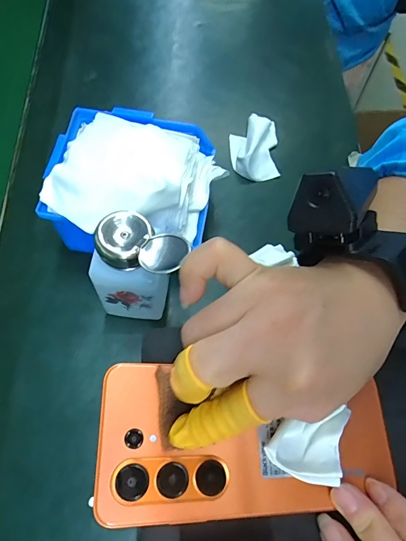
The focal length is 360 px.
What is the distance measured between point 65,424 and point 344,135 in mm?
435

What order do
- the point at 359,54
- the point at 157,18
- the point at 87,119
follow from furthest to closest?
1. the point at 359,54
2. the point at 157,18
3. the point at 87,119

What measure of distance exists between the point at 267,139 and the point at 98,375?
31.9 centimetres

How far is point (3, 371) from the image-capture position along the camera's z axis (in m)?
0.295

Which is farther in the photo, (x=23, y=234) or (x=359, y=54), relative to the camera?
(x=359, y=54)

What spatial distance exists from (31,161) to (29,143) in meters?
0.029

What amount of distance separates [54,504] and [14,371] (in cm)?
10.7

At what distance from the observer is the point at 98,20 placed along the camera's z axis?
51.8 cm

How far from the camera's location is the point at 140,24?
514 mm

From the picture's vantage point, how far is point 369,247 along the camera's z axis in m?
0.188

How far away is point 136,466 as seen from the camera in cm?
17.6

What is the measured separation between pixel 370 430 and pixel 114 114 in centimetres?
33.2

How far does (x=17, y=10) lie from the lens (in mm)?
569

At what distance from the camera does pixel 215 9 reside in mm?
571

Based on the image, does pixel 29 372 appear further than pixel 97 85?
No

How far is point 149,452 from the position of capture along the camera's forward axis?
0.179 metres

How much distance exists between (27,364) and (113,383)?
0.480 feet

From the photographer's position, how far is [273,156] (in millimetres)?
421

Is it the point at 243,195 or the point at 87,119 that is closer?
the point at 87,119

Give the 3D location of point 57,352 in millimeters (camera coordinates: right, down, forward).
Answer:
(-124, 71, 305)

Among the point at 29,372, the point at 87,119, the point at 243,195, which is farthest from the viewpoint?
the point at 243,195

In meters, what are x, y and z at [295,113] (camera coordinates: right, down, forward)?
(0.113, -0.190, 0.449)

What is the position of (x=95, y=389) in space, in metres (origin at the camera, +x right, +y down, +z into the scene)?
(-0.090, 0.101, 0.298)
